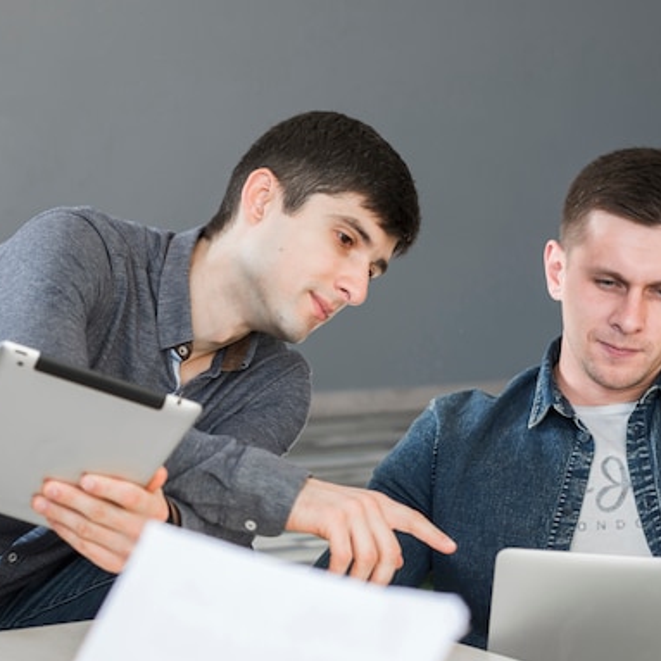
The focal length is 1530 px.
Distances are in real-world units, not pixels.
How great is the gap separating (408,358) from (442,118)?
3.38 ft

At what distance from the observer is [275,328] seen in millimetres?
1877

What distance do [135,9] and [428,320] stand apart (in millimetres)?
1803

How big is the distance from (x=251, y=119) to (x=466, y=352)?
1.42m

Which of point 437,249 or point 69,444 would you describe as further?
point 437,249

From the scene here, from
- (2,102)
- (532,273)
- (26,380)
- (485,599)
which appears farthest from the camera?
(532,273)

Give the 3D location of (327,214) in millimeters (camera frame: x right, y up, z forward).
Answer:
(-4, 139, 1857)

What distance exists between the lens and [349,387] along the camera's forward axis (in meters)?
6.49

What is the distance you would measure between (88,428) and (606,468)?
2.85 feet

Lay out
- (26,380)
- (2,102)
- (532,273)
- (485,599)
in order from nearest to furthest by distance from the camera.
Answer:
(26,380)
(485,599)
(2,102)
(532,273)

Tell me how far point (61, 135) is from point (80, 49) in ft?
1.07

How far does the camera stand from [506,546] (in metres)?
1.82

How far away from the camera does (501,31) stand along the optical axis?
262 inches

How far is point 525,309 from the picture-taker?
6817 mm

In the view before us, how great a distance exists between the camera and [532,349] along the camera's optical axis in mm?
6917

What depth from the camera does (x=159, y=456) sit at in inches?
48.2

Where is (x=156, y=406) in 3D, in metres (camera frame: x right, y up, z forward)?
(-0.13, -0.06, 1.15)

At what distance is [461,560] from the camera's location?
183 centimetres

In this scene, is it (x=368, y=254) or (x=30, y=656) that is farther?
(x=368, y=254)

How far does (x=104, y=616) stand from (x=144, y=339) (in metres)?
1.17

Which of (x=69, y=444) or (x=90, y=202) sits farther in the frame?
(x=90, y=202)

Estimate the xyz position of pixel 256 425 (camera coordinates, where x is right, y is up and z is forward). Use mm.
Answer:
(-90, -115, 1856)

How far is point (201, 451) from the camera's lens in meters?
1.47
